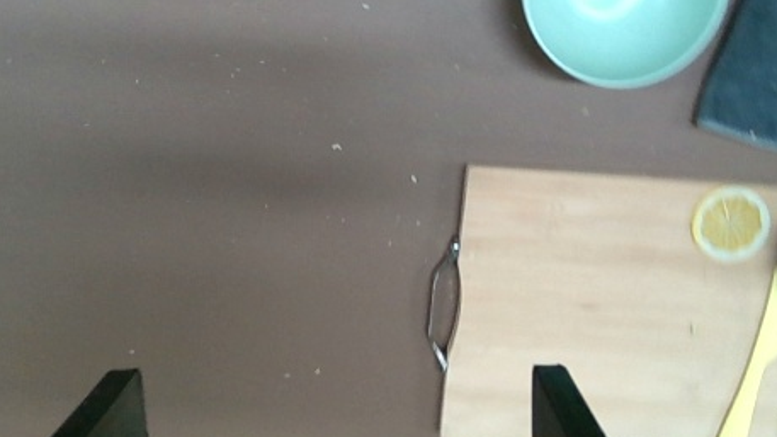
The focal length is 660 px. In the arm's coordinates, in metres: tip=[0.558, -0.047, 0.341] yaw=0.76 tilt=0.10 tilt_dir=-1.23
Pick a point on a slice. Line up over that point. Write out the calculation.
Slice: pixel (731, 223)
Spot straight below the gripper: (382, 122)
Offset right in the picture ≈ 0.267 m
Offset up in the picture ≈ -0.080 m
Picture right, in the arm's axes = (cos(yaw), sin(yaw)) = (cos(0.76), sin(0.76)) = (0.725, 0.689)
Picture up, in the arm's axes = (-sin(yaw), cos(yaw)) = (-0.689, 0.725)
Move = offset right · picture right + offset up · picture up = 0.267 · (0.725, 0.689) + (-0.080) · (-0.689, 0.725) = (0.249, 0.126) m
Goal = tip + move = (0.558, -0.047) + (0.249, 0.126) = (0.807, 0.079) m
Length of the move = √(0.249² + 0.126²) = 0.279 m
Lined up before moving (within 0.02 m)? 0.279 ≥ 0.02, so no
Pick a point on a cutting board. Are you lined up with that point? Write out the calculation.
Cutting board: pixel (585, 274)
Spot straight below the gripper: (382, 122)
Offset right in the picture ≈ 0.157 m
Offset up in the picture ≈ -0.122 m
Picture right, in the arm's axes = (cos(yaw), sin(yaw)) = (cos(0.76), sin(0.76)) = (0.725, 0.689)
Picture up, in the arm's axes = (-sin(yaw), cos(yaw)) = (-0.689, 0.725)
Move = offset right · picture right + offset up · picture up = 0.157 · (0.725, 0.689) + (-0.122) · (-0.689, 0.725) = (0.198, 0.020) m
Goal = tip + move = (0.558, -0.047) + (0.198, 0.020) = (0.756, -0.027) m
Length of the move = √(0.198² + 0.020²) = 0.199 m
Lined up (within 0.02 m)? 0.199 ≥ 0.02, so no
